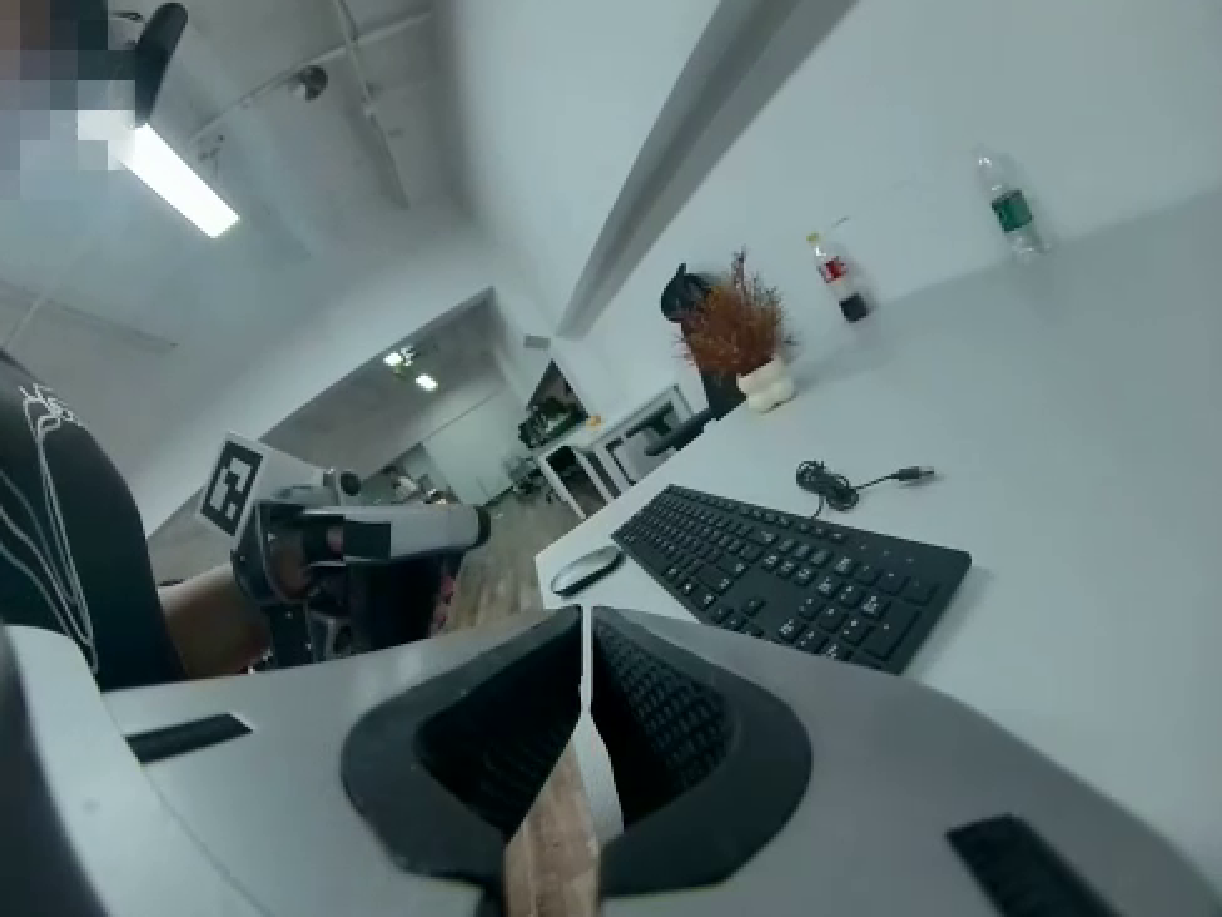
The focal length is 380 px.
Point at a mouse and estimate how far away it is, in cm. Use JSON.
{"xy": [587, 569], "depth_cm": 50.9}
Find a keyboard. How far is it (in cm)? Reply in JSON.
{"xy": [792, 569], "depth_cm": 25.3}
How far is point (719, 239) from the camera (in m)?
1.151
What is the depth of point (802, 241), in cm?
88.6
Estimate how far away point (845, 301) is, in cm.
82.0
